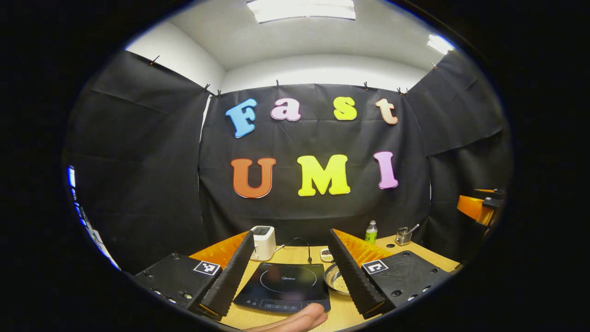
> Tell me the distance from the viewpoint to the spot at (x=387, y=201). (in inches)
32.3 inches
> What's the distance to the utensil holder at (x=404, y=234) from the camera position? (in inches)
20.6 inches
> Which one's further back, the white toaster at (x=263, y=242) or the spot at (x=305, y=97)?
the spot at (x=305, y=97)
> What distance separates the spot at (x=328, y=139) from the camera? (in inches)
38.0 inches
